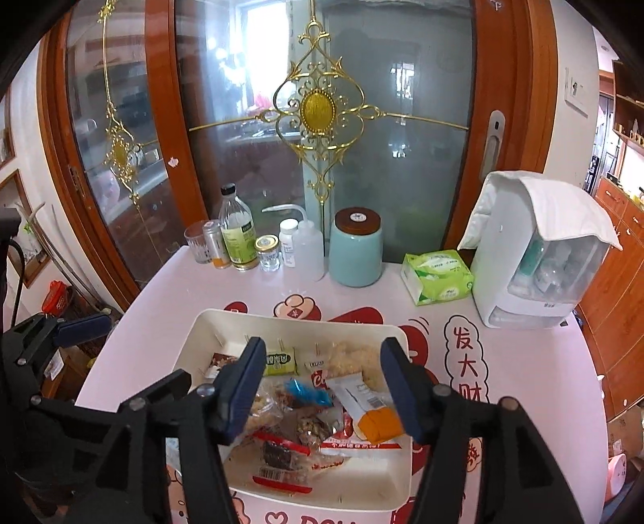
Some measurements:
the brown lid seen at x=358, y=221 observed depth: 17 inches
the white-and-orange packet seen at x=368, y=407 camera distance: 10 inches
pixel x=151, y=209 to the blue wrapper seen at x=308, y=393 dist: 30 inches
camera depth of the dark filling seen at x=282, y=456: 9 inches
